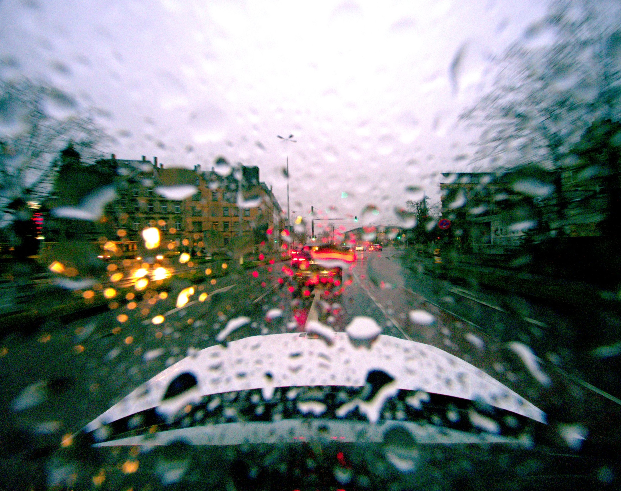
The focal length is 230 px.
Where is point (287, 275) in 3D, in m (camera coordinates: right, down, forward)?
(-0.93, 1.03, 7.80)

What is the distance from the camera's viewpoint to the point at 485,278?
9.34 meters

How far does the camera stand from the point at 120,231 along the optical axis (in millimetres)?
48645

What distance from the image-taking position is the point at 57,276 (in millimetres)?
16318

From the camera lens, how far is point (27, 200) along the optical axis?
59.6 ft

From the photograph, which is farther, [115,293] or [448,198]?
[448,198]

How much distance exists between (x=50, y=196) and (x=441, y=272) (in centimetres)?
3066

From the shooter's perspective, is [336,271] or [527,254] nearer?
[336,271]

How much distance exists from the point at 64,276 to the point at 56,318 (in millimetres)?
17530

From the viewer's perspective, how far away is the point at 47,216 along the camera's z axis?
2054cm

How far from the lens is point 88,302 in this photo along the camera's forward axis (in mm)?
5549

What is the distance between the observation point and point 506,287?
747cm

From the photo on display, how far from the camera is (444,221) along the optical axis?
43.4 ft

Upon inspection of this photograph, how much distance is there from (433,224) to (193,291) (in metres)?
12.7

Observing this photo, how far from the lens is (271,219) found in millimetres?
66763

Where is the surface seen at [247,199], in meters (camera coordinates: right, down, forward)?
(-5.01, -3.28, 17.17)

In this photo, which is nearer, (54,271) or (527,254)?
(527,254)

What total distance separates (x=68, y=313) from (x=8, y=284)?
18.6 m

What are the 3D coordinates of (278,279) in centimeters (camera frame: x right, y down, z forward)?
(-119, 116, 766)

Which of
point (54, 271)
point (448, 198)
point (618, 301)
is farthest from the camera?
point (54, 271)

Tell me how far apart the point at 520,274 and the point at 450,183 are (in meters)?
5.54

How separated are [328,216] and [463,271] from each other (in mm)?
8763

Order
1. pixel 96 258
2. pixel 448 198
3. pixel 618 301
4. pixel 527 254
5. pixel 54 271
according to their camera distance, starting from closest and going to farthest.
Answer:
pixel 618 301 < pixel 448 198 < pixel 527 254 < pixel 54 271 < pixel 96 258
